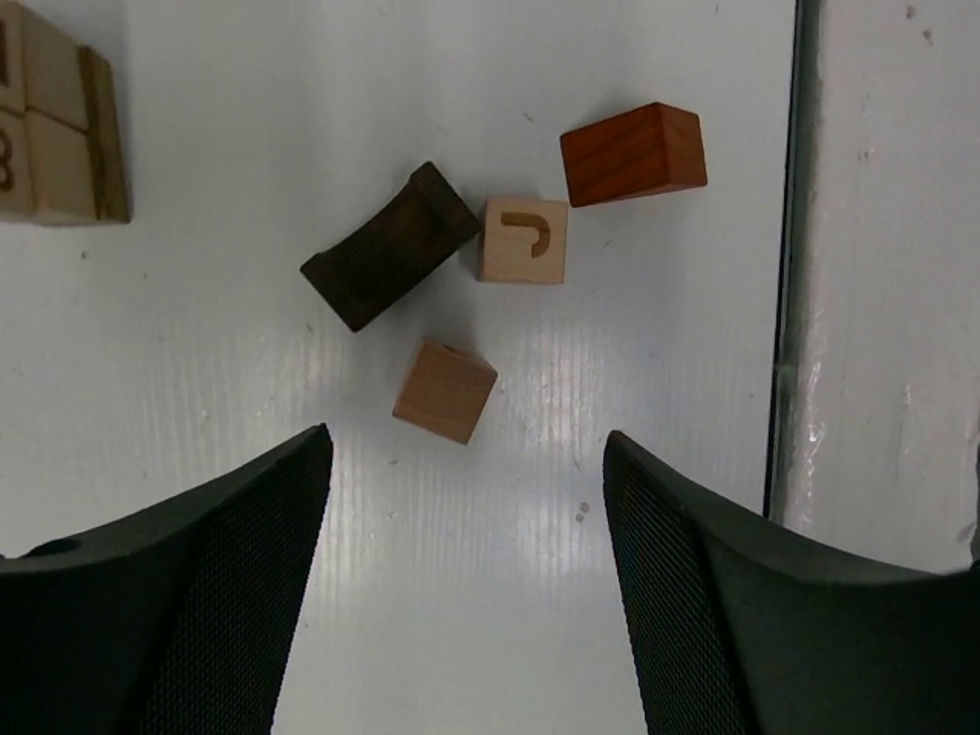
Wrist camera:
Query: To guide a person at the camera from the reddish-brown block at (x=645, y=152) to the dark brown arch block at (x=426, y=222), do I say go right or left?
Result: Left.
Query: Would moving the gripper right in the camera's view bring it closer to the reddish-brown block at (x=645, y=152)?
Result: Yes.
